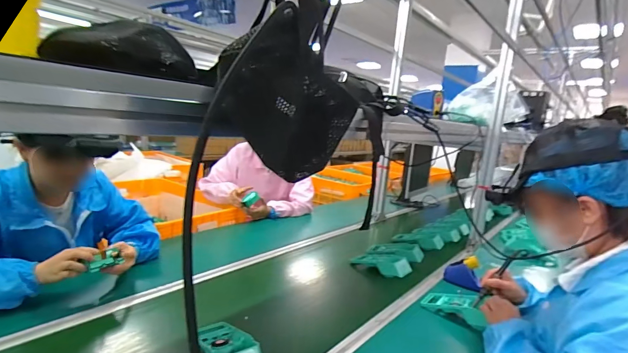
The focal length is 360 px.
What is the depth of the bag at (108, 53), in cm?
50.5
